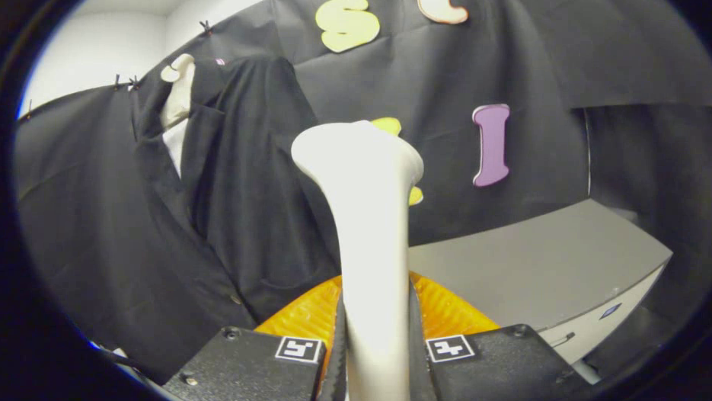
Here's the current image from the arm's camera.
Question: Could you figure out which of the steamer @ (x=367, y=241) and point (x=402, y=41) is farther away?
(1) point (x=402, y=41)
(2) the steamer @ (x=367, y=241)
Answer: (1) point (x=402, y=41)

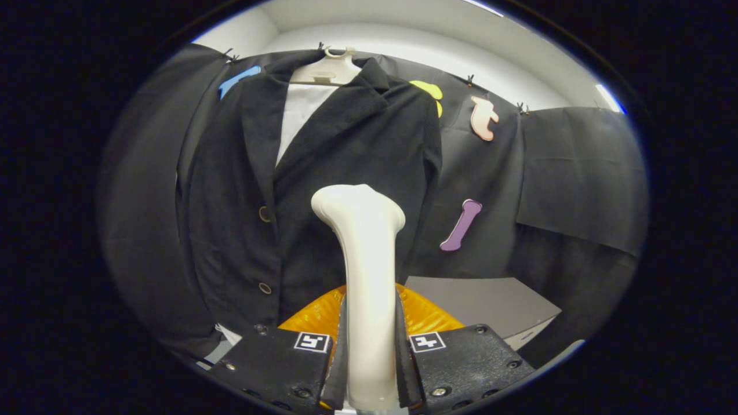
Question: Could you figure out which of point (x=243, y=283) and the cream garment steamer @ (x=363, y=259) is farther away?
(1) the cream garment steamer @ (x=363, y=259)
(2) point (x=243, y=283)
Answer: (2) point (x=243, y=283)

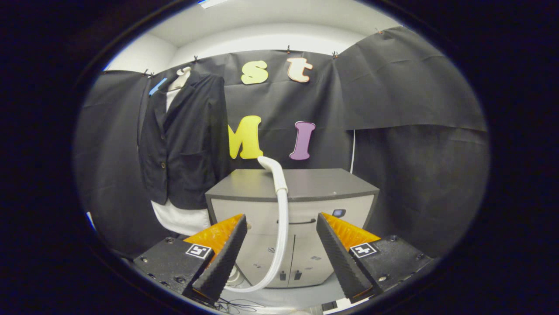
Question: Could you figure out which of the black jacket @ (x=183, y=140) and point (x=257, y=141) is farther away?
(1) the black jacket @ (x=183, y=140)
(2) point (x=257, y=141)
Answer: (2) point (x=257, y=141)

